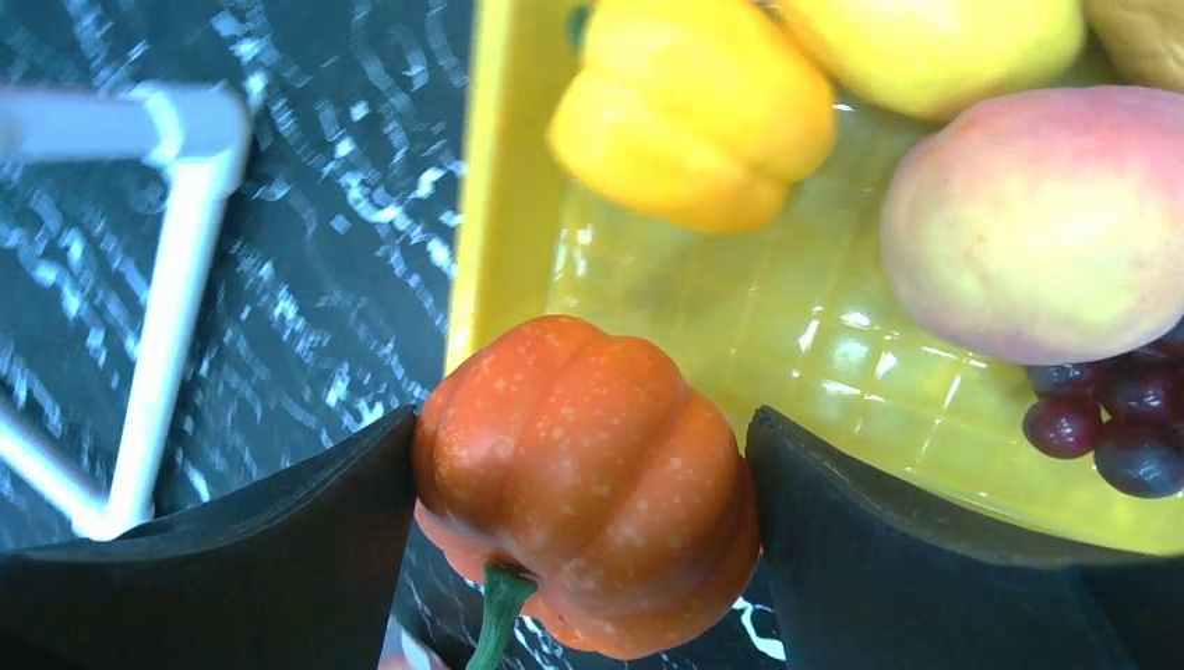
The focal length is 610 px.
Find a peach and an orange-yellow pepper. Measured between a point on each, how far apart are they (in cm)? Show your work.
Peach: at (1033, 210), depth ≈ 13.8 cm
Orange-yellow pepper: at (693, 122), depth ≈ 17.0 cm
Difference across the image ≈ 8.0 cm
Depth difference = 17.0 - 13.8 = 3.2 cm
Straight-line distance = √(difference across the image² + depth difference²) = √(8.0² + 3.2²) = 8.6 cm
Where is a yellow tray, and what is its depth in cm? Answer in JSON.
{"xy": [767, 306], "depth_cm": 24.7}
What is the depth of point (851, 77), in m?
0.17
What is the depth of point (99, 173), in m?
0.37
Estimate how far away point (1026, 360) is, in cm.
16.0
